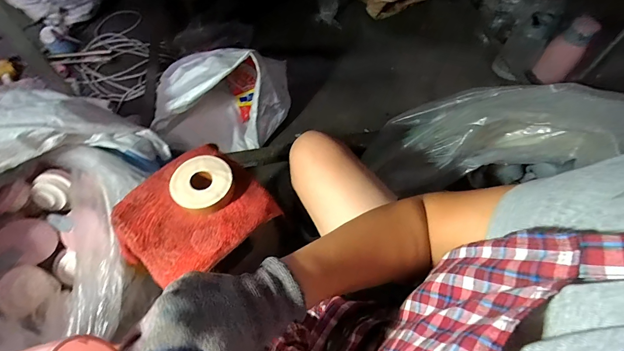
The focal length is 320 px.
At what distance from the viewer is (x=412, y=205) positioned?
0.36 m

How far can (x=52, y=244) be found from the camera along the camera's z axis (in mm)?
642

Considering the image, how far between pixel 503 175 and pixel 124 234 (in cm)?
87.7

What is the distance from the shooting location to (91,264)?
0.56 meters

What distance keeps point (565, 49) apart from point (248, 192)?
4.325 ft

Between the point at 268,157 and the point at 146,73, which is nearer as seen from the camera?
the point at 268,157

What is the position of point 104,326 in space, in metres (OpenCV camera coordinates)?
(-0.333, 0.242, 0.527)

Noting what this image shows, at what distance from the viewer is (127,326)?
602 mm

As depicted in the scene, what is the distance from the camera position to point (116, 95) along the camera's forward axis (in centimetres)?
121.6

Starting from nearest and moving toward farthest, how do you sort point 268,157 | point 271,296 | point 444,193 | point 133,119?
point 271,296 < point 444,193 < point 268,157 < point 133,119

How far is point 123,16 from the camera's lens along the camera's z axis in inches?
55.51

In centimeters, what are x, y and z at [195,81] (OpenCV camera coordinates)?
(-31.1, -25.3, 86.7)

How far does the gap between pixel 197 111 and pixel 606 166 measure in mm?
1019

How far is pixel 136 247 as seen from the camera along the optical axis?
513 mm

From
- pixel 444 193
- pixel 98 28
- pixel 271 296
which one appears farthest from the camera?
pixel 98 28

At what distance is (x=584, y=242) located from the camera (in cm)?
18.2

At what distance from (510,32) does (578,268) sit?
1.57 meters

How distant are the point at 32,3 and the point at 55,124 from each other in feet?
3.91

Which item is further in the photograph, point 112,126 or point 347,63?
point 347,63

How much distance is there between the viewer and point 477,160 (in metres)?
0.69

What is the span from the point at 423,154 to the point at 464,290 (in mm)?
466

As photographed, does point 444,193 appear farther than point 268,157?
No

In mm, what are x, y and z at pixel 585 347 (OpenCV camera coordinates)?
(139, 87, 158)
